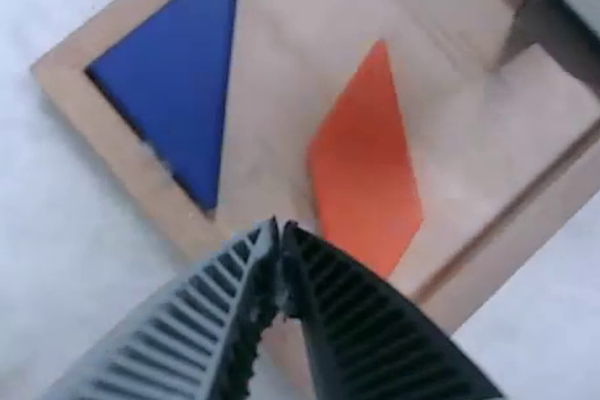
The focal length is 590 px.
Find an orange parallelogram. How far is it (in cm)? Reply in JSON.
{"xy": [366, 167], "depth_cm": 15.6}
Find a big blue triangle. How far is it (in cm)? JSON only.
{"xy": [177, 76], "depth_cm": 15.6}
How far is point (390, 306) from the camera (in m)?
0.100
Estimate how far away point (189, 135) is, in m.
0.154
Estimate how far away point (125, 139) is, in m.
0.155
